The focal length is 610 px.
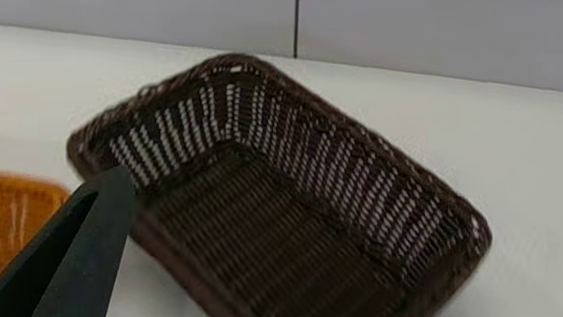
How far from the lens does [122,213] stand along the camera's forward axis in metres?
0.119

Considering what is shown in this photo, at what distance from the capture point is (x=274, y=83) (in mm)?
530

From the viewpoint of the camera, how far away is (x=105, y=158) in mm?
482

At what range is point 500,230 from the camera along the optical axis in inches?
21.08

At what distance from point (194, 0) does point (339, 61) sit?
17.3 centimetres

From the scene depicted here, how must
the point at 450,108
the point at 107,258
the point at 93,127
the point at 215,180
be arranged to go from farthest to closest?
the point at 450,108 → the point at 215,180 → the point at 93,127 → the point at 107,258

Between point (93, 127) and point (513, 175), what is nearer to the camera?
point (93, 127)

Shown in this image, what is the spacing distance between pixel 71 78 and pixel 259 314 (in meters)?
0.370

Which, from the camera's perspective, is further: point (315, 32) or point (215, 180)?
point (315, 32)

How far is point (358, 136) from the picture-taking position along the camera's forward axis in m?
0.481

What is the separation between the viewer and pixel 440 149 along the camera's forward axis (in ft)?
1.991

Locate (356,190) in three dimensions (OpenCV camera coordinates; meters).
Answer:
(0.063, 0.027, 0.498)

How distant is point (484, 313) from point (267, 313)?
17.8 cm

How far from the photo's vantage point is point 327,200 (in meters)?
0.525

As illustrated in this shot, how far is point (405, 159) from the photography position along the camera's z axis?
1.526 feet

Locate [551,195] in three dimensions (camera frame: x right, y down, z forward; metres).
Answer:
(0.258, 0.036, 0.564)

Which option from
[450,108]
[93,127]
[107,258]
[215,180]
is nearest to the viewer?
[107,258]

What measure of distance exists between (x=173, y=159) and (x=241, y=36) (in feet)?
0.698

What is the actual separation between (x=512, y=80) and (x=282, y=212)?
324mm

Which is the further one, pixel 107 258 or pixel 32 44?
pixel 32 44

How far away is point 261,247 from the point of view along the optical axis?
50.5 centimetres

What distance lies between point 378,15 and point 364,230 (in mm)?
259

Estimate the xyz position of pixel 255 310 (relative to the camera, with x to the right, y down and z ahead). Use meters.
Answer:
(-0.019, 0.119, 0.464)
